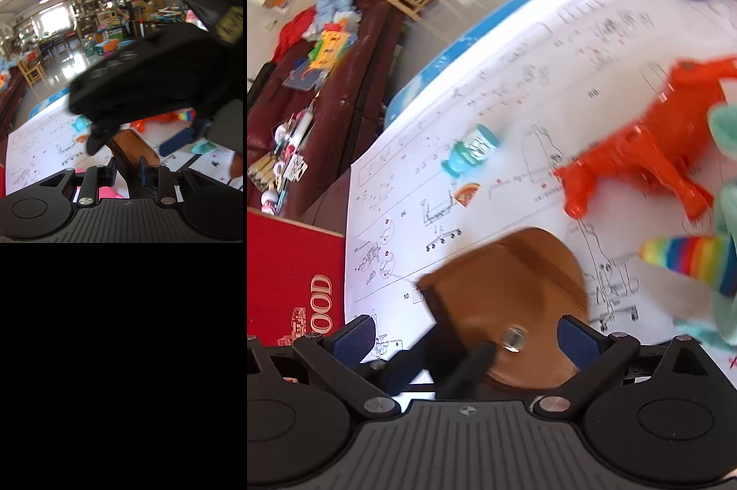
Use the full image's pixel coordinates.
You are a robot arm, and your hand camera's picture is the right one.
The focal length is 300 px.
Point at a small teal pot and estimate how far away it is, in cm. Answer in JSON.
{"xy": [471, 150], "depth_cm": 28.1}
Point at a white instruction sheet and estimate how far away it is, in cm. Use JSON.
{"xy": [420, 179], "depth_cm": 37.5}
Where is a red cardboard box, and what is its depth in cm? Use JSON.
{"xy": [280, 275], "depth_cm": 37.8}
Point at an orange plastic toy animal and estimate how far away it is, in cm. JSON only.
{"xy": [655, 143], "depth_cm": 13.1}
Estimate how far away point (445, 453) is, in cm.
4.3
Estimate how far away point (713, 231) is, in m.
0.14
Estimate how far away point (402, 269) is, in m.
0.35
